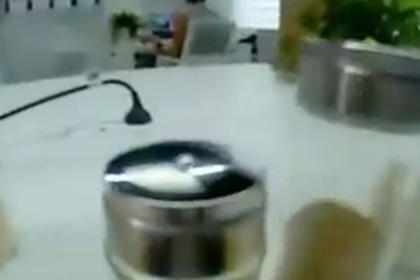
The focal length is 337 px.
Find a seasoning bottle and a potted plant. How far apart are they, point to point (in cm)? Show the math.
Seasoning bottle: pixel (182, 264), depth ≈ 7.2 cm
Potted plant: pixel (372, 4), depth ≈ 65.8 cm
Difference in the image plane ≈ 60.4 cm
Depth difference = 65.8 - 7.2 = 58.6 cm
Total distance = sqrt(difference in the image plane^2 + depth difference^2) = sqrt(60.4^2 + 58.6^2) = 84.2 cm
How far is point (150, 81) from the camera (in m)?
0.79
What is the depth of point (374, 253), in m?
0.11
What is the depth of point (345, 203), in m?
0.10
